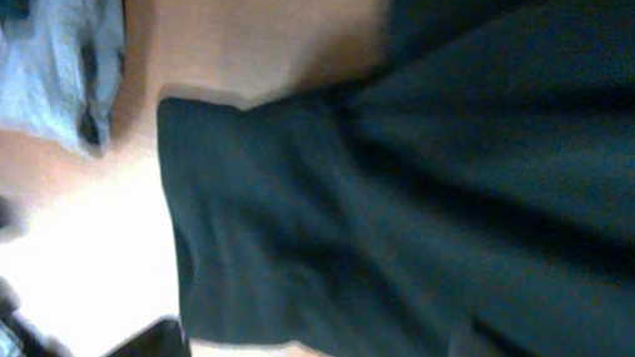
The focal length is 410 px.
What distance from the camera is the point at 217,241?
22.4 cm

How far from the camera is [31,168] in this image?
0.425 m

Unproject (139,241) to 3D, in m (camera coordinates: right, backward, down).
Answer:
(-0.153, -0.347, 0.054)

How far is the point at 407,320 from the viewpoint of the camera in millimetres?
189

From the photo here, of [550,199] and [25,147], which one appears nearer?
[550,199]

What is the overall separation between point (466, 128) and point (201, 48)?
182mm

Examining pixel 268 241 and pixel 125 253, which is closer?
pixel 268 241

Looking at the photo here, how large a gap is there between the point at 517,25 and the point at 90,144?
306 millimetres

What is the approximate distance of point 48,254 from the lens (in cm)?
44.3

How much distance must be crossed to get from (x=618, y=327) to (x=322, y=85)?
6.77 inches

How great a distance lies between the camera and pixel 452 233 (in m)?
0.170

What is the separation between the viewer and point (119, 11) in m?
0.293

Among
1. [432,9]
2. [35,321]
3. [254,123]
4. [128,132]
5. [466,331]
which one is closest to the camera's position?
[466,331]

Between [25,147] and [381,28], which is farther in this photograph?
[25,147]

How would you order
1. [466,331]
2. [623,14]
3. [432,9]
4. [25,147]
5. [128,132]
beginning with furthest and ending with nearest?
[25,147]
[128,132]
[432,9]
[623,14]
[466,331]

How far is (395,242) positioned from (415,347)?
0.051 m

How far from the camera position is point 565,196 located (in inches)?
6.25

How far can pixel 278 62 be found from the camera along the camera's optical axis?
9.45 inches

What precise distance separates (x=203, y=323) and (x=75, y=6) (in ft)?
0.735

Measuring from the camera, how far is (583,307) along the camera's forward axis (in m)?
0.152

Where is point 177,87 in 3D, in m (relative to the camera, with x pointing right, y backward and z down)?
(-0.099, -0.288, -0.065)

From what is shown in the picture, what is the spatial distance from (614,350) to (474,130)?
9.9 cm

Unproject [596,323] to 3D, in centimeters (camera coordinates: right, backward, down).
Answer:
(10.6, -15.1, 5.5)
